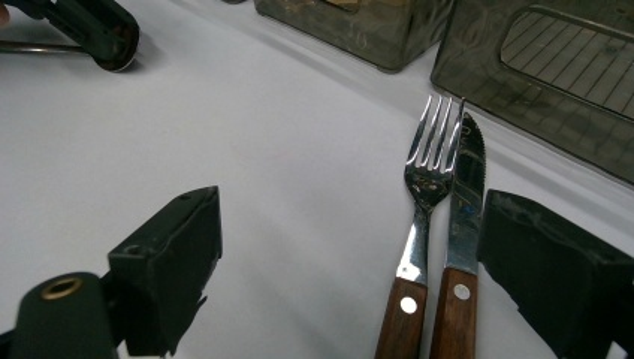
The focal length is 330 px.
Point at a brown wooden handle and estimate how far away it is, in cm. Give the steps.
Position in the image: (404, 319)
Edges: (384, 317), (422, 325)
Apparent size = sqrt((422 - 384)^2 + (325 - 317)^2) = 39 px
Physical size ≈ 1.3 cm
Distance from the camera = focal length * physical size / apparent size = 330 * 1.3 / 39 = 11.0 cm
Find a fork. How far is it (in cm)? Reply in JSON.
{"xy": [429, 162], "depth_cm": 17.1}
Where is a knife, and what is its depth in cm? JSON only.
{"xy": [455, 325], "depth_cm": 11.5}
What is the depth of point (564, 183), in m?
0.163
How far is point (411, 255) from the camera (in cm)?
13.8
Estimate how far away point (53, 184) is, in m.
0.169
